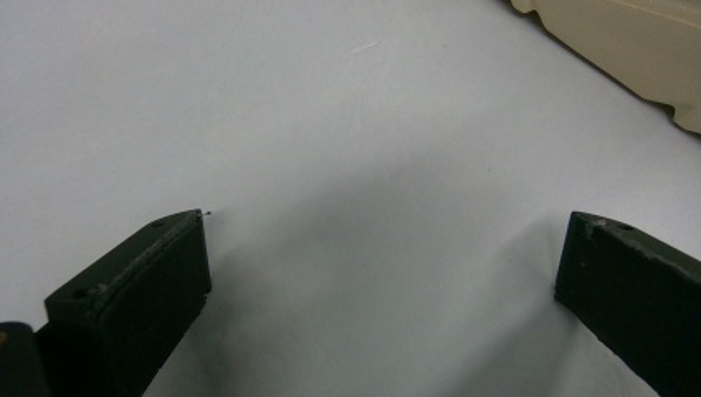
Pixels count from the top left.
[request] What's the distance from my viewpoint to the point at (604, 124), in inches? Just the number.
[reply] 4.9
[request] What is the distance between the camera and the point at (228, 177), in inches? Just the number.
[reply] 4.6
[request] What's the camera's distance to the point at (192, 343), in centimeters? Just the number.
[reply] 9.8
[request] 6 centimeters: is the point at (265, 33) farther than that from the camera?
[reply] Yes
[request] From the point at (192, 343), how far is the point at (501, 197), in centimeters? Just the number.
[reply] 10.1
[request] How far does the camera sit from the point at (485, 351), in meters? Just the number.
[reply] 0.096
